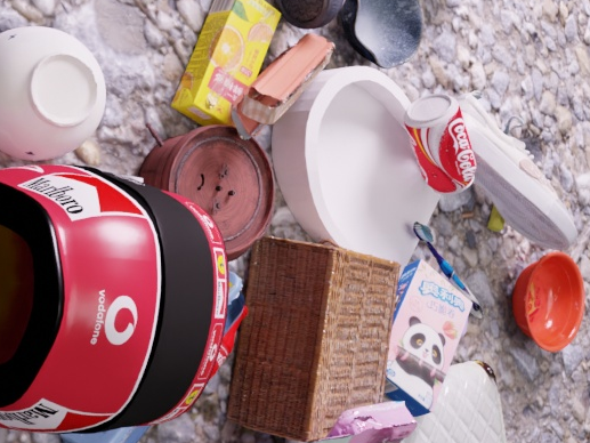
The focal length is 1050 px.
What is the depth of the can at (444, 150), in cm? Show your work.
Endpoints: (426, 96), (457, 191)
Real size ≈ 11.3 cm
Size in the image = √((457 - 426)² + (191 - 96)²) = 100 px
Depth = focal length · real size / size in the image = 1050 · 11.3 / 100 = 118.7 cm
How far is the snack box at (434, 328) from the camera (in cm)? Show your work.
Endpoints: (436, 268), (395, 400)
Real size ≈ 15.3 cm
Size in the image = √((436 - 395)² + (400 - 268)²) = 138 px
Depth = focal length · real size / size in the image = 1050 · 15.3 / 138 = 116.4 cm
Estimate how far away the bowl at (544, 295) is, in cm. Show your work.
Endpoints: (551, 251), (551, 352)
Real size ≈ 13.3 cm
Size in the image = 352 - 251 = 101 px
Depth = focal length · real size / size in the image = 1050 · 13.3 / 101 = 138.3 cm
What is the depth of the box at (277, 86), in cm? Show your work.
Endpoints: (321, 35), (239, 133)
Real size ≈ 12.5 cm
Size in the image = √((321 - 239)² + (133 - 35)²) = 128 px
Depth = focal length · real size / size in the image = 1050 · 12.5 / 128 = 102.5 cm
